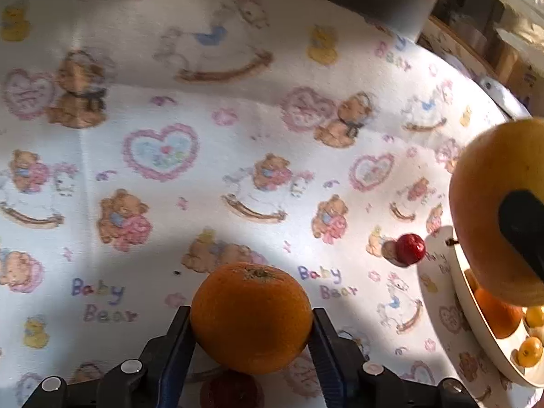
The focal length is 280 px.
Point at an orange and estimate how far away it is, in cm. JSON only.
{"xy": [249, 314], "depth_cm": 9.3}
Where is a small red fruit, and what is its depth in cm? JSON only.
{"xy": [409, 246], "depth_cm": 19.0}
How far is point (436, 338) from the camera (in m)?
0.155
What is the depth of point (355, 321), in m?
0.154
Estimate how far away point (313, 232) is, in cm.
18.6
